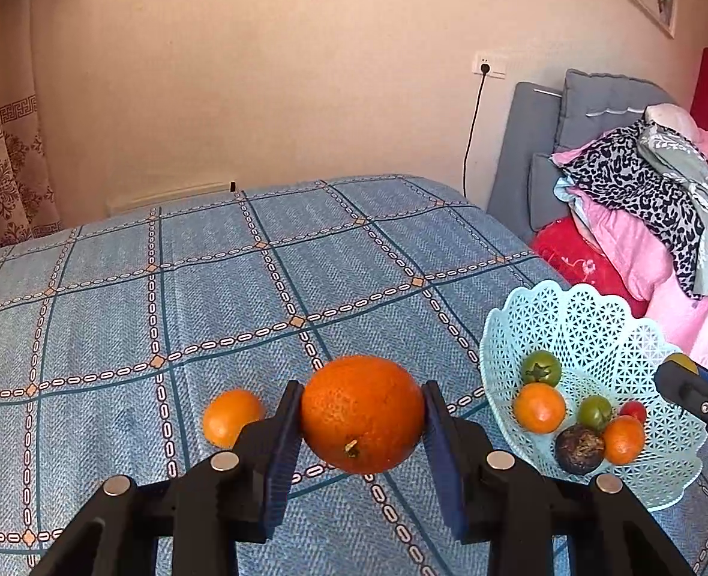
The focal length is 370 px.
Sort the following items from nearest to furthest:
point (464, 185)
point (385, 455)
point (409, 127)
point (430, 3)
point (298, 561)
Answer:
point (385, 455), point (298, 561), point (430, 3), point (409, 127), point (464, 185)

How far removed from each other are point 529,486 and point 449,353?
0.240 m

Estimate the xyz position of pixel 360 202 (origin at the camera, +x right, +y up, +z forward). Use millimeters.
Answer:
(9, 115, 491)

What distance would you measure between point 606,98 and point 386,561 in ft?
5.835

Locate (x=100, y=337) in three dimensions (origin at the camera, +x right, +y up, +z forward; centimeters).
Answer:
(-22.6, -4.2, 27.1)

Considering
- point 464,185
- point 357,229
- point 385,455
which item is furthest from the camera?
point 464,185

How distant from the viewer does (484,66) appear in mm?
1171

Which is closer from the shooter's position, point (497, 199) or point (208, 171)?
point (208, 171)

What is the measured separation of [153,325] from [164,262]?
96 millimetres

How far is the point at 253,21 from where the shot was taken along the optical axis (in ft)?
2.652

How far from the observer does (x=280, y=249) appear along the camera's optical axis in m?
0.399

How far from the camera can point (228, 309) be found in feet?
1.044

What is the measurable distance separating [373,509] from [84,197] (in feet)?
3.798

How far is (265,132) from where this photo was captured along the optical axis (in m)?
1.038

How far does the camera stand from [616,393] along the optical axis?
0.261 meters

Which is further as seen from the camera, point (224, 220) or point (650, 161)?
point (650, 161)

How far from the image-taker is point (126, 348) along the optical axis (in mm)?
269

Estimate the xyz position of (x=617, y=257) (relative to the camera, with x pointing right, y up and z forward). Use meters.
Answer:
(0.952, 0.119, 1.090)

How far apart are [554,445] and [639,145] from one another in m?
1.485

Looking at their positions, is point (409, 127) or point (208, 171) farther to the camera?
point (409, 127)

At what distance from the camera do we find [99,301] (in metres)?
0.302

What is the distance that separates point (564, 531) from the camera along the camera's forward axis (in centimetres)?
5.9

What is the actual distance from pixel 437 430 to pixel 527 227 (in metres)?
1.559
